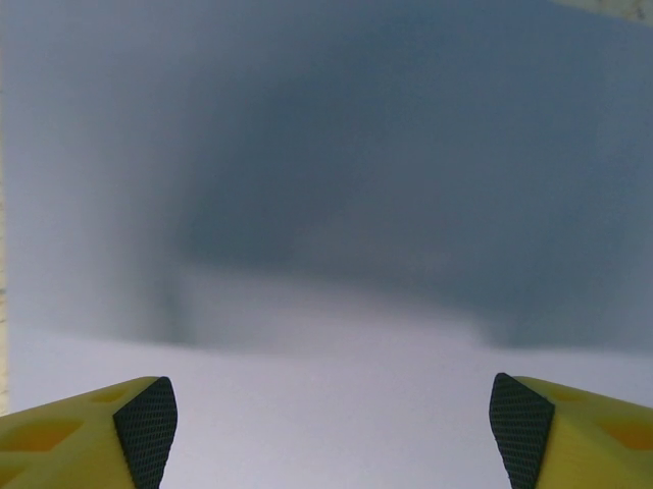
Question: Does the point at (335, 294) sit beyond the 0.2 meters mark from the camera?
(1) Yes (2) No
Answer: (2)

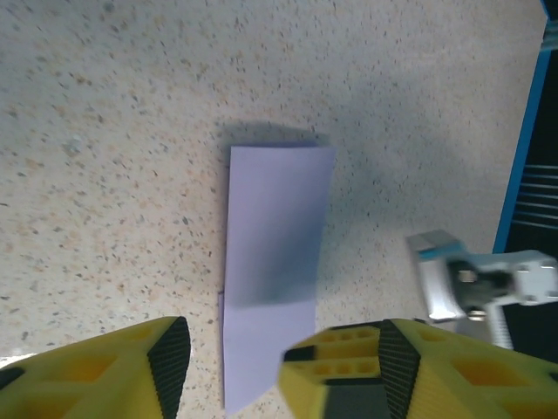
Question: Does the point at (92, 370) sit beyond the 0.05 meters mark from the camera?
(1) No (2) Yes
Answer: (2)

